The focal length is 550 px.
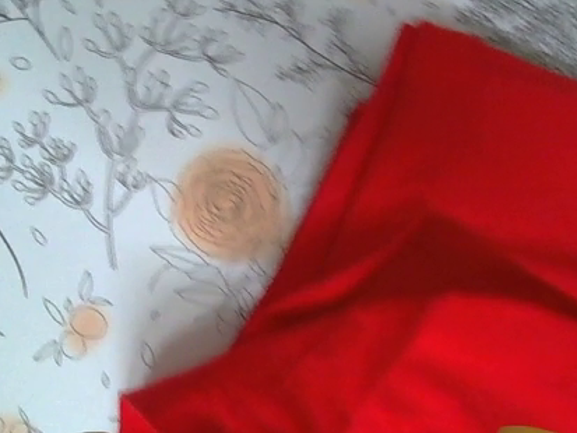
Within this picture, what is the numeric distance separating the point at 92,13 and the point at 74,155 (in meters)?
0.05

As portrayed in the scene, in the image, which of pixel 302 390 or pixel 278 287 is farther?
pixel 278 287

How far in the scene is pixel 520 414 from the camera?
18.5 cm

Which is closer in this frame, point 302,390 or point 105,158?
point 302,390

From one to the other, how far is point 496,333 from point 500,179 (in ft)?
0.18

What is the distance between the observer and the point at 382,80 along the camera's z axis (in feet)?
0.65

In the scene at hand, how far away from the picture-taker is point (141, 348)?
0.635 feet

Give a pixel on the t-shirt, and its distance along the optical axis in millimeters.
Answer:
(514,240), 191 millimeters

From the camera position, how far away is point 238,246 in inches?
7.72

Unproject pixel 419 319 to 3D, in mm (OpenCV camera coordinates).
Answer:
(44, 34, 178)

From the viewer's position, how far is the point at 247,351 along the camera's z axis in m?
0.17

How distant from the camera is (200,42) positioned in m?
0.20

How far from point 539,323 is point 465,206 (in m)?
0.05

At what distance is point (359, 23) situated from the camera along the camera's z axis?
20.1 cm

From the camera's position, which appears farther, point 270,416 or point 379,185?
point 379,185

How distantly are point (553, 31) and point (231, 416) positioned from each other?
0.18 m

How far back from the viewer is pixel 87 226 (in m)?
0.20

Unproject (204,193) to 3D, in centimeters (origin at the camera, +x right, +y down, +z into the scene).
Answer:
(-3.0, -0.8, 19.7)
